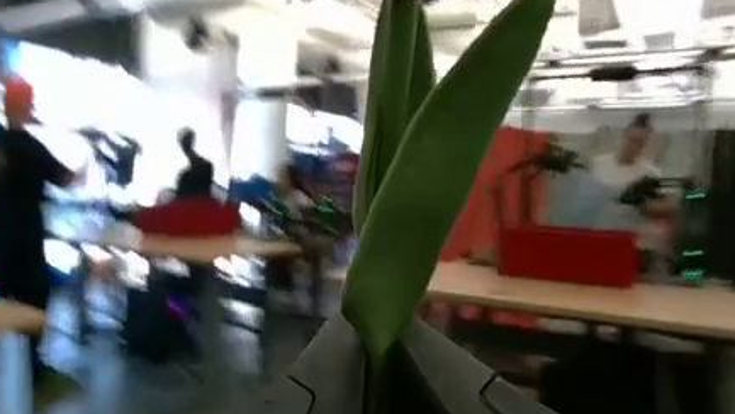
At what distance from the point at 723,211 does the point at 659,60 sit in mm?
1653

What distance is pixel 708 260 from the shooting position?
8.894ft

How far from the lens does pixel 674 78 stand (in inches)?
149.99

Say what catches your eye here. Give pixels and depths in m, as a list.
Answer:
- leaf (435, 179): 0.088 m

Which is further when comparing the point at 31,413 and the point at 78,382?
the point at 78,382

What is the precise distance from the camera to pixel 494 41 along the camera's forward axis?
0.090 m

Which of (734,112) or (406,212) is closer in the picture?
(406,212)

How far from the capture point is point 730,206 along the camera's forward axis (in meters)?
2.695

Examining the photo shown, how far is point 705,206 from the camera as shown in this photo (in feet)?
9.028

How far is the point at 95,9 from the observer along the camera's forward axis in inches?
163.59

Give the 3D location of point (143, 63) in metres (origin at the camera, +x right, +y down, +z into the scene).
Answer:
(-1.753, -1.117, 4.267)

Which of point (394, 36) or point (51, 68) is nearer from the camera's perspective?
point (394, 36)

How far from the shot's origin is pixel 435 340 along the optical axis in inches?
3.47

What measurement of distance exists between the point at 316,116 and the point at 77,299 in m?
2.244

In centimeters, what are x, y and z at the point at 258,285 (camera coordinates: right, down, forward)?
(-71.0, 51.5, 353.9)

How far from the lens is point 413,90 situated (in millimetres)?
100

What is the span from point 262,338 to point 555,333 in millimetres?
2208

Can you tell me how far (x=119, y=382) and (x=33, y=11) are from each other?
2868 millimetres
